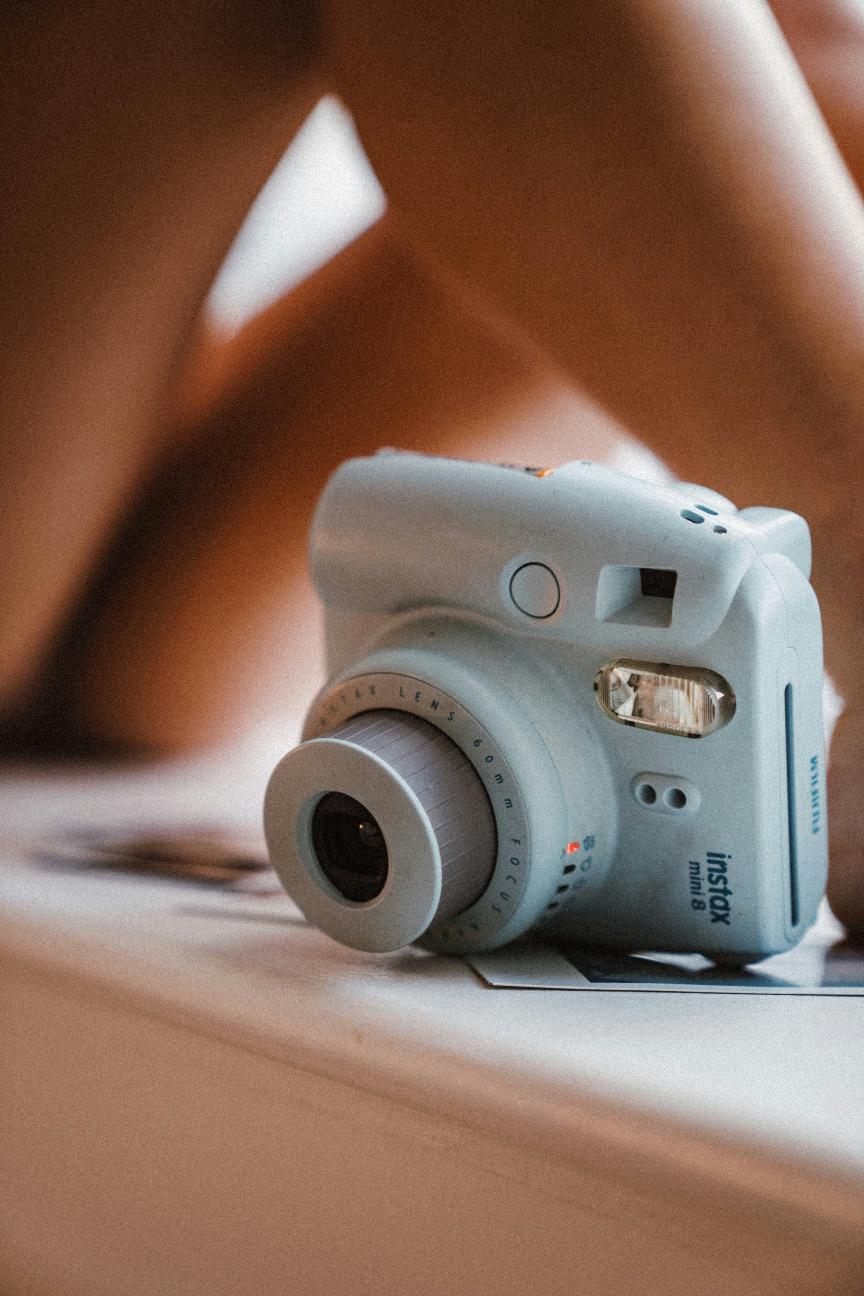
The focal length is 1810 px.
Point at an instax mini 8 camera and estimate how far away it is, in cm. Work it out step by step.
Position in the image: (556, 715)
Opposite edges: (331, 680), (824, 762)
Size in pixels = √((824 − 331)² + (762 − 680)²) = 500 px
Physical size ≈ 10.7 cm
Distance from the camera = focal length × physical size / size in pixels = 1810 × 10.7 / 500 = 38.7 cm
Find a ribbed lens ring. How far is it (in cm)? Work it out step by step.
Position in the image: (435, 797)
Opposite edges: (363, 712), (453, 914)
Size in pixels = √((453 − 363)² + (914 − 712)²) = 221 px
Physical size ≈ 4.6 cm
Distance from the camera = focal length × physical size / size in pixels = 1810 × 4.6 / 221 = 37.7 cm
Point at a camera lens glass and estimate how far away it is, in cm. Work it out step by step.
Position in the image: (350, 846)
Opposite edges: (328, 792), (371, 898)
Size in pixels = √((371 − 328)² + (898 − 792)²) = 114 px
Physical size ≈ 2.4 cm
Distance from the camera = focal length × physical size / size in pixels = 1810 × 2.4 / 114 = 38.1 cm
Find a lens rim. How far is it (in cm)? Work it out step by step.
Position in the image: (394, 823)
Opposite edges: (298, 748), (410, 942)
Size in pixels = √((410 − 298)² + (942 − 748)²) = 224 px
Physical size ≈ 4.6 cm
Distance from the camera = focal length × physical size / size in pixels = 1810 × 4.6 / 224 = 37.2 cm
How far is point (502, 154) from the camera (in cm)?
46.9
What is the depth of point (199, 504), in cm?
56.9
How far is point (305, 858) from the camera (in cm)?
38.0
